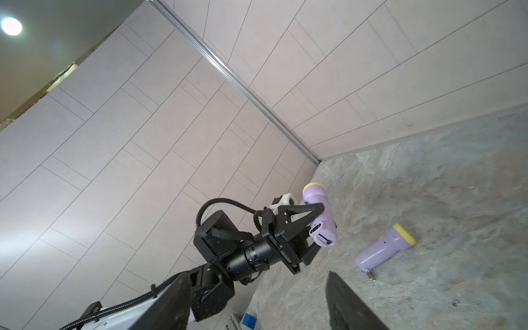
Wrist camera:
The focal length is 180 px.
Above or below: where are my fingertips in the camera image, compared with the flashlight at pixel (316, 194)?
below

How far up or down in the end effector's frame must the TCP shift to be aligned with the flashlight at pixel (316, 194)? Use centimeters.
down by 10.1 centimeters

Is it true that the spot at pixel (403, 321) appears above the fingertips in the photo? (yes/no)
no

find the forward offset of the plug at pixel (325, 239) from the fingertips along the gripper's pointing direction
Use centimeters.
15.2 centimeters

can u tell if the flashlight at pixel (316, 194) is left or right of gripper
right

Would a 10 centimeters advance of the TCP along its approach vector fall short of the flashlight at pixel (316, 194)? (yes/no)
yes

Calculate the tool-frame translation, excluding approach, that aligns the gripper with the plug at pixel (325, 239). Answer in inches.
right by 4.1 inches; down by 4.8 inches

